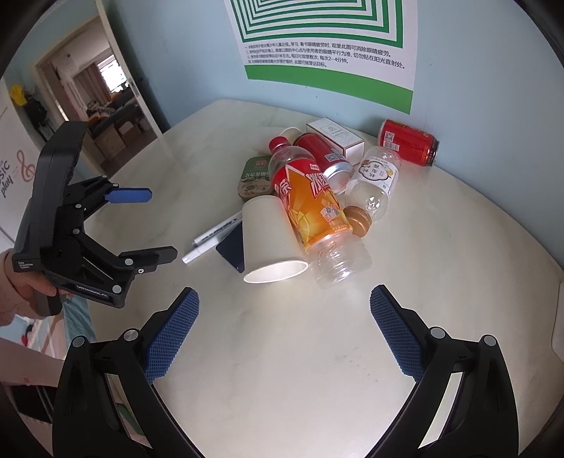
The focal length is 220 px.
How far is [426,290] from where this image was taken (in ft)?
0.719

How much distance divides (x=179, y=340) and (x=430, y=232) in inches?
12.46

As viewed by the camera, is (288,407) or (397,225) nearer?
(288,407)

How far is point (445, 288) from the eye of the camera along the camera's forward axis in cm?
21.3

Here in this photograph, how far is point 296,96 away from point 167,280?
496 millimetres

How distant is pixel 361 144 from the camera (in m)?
0.314

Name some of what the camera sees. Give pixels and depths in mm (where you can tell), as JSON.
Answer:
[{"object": "poster", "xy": [328, 53], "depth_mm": 313}, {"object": "door-side sign", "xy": [9, 175]}]

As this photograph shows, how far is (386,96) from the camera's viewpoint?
1.009ft

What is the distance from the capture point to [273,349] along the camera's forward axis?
0.220m

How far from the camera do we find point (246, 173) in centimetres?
35.2

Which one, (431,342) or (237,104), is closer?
(431,342)

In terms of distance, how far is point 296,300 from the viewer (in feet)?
0.814

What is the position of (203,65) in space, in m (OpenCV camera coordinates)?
(-0.304, -0.632, 0.589)

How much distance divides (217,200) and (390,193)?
282 mm

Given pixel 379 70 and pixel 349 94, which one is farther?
pixel 349 94

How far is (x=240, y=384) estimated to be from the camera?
201 mm

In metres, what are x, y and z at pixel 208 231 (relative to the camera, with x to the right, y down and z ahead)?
(-0.116, -0.001, 0.315)

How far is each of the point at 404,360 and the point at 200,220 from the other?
0.352 meters
